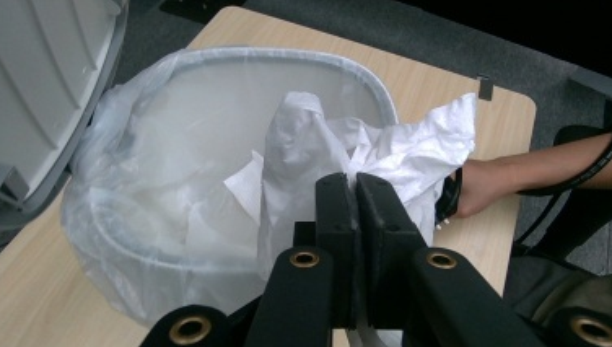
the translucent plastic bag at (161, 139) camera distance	11.6 inches
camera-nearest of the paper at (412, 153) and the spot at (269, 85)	the paper at (412, 153)
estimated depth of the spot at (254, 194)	14.2 inches
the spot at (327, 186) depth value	4.0 inches
